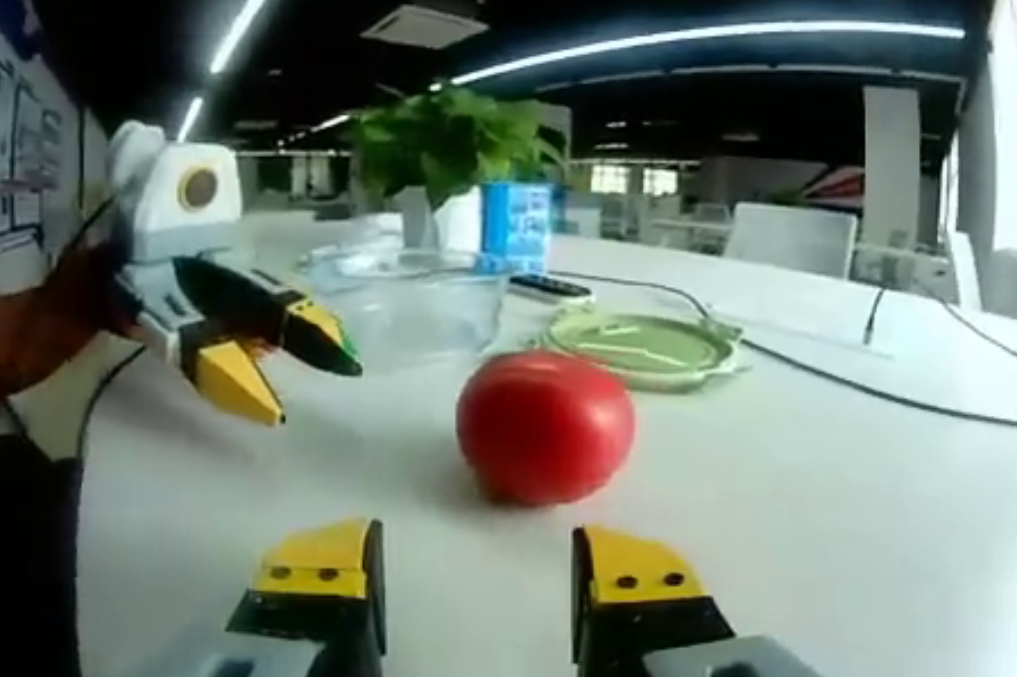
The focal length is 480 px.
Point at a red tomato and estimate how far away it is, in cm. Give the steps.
Pixel: (544, 417)
Endpoints: (458, 427), (633, 427)
Size in pixels = 633 − 458 = 175 px
Real size ≈ 6.4 cm
Depth = focal length × real size / size in pixels = 480 × 6.4 / 175 = 17.6 cm
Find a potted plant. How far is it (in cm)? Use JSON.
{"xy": [445, 141], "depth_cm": 73.4}
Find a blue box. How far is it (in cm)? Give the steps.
Pixel: (515, 207)
Endpoints: (483, 225), (551, 228)
Size in pixels = √((551 − 483)² + (228 − 225)²) = 68 px
Real size ≈ 9.6 cm
Depth = focal length × real size / size in pixels = 480 × 9.6 / 68 = 67.8 cm
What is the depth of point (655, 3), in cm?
330.0
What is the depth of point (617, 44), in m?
4.005
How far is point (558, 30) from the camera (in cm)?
414.1
